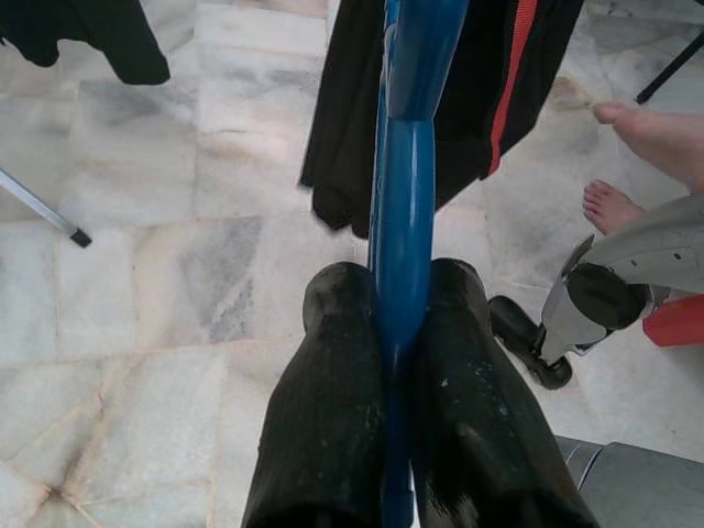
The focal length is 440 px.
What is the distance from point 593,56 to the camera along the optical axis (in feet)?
3.39

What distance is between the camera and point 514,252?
881mm

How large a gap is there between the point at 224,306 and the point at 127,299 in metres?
0.18

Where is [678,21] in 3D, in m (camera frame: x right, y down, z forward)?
(0.804, -0.596, 1.081)

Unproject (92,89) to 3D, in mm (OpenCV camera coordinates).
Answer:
(-558, -380, 957)

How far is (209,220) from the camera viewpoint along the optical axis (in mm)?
864

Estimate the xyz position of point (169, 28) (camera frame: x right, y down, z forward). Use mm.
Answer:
(-414, -544, 1012)

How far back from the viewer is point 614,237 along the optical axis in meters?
0.44

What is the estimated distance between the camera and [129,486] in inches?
28.17

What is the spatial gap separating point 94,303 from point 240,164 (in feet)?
1.25

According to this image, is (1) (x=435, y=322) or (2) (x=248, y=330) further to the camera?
(2) (x=248, y=330)

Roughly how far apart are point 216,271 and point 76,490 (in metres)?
0.42

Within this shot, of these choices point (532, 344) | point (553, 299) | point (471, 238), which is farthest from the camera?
point (471, 238)

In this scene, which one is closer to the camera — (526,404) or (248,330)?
(526,404)

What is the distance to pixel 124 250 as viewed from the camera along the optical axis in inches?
33.22

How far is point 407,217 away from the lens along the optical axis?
0.256 feet

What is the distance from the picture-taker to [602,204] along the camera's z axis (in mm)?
881

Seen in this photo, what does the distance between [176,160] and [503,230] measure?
0.68 meters

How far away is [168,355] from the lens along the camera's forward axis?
781 millimetres

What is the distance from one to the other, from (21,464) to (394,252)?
0.91 metres

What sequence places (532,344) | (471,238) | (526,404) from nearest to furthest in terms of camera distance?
1. (526,404)
2. (532,344)
3. (471,238)

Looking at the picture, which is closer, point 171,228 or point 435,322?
point 435,322

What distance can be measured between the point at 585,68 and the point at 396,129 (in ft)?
3.81
